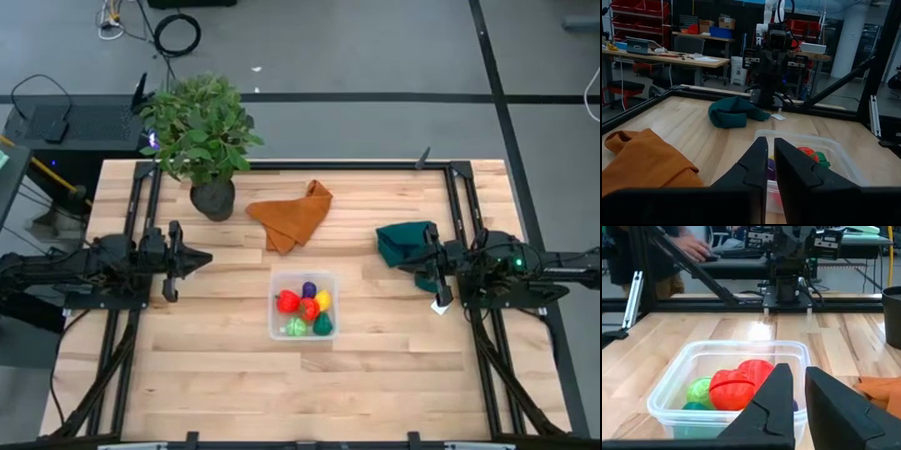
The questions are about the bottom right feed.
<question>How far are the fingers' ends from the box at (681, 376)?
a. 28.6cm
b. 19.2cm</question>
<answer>a</answer>
